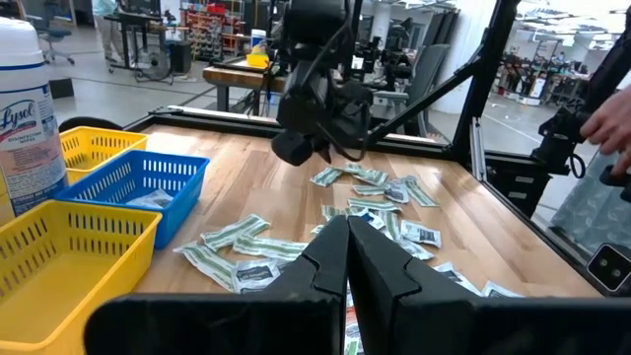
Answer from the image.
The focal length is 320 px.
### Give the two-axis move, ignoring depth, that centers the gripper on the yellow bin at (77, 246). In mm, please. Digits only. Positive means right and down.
-254, 116

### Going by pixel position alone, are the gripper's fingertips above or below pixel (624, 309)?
above

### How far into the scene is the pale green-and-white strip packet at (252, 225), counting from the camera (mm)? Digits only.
416

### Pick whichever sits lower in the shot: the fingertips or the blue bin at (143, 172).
the fingertips

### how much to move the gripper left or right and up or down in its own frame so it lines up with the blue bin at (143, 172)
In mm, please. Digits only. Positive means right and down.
-259, 87

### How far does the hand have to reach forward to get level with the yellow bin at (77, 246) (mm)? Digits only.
181

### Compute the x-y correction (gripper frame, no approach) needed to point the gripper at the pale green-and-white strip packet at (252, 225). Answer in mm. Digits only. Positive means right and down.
-95, 141

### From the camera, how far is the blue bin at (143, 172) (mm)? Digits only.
451

